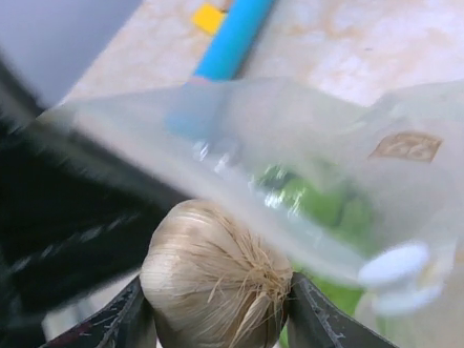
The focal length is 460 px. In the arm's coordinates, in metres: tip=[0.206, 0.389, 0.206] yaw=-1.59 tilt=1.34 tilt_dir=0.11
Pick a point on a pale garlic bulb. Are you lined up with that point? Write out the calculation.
Pale garlic bulb: pixel (212, 285)
Spot straight below the gripper: (225, 282)
Error right in the image ≈ 0.009 m, ignoring height (the point only appears left of the landing spot because of the viewpoint)
Error up in the image ≈ -0.009 m
Image right, in the arm's axes = (cos(yaw), sin(yaw)) = (cos(-1.59), sin(-1.59)) = (-0.019, -1.000)
Image up, in the arm's axes = (-sin(yaw), cos(yaw)) = (1.000, -0.019)
Move = error right × image right + error up × image up = 0.009 × (-0.019, -1.000) + (-0.009) × (1.000, -0.019) = (-0.009, -0.009) m
Target = tip + move = (0.206, 0.389) + (-0.009, -0.009) = (0.197, 0.380) m
Distance to move = √((-0.009)² + (-0.009)²) = 0.013 m
Lined up (within 0.02 m)? 0.013 < 0.02, so yes
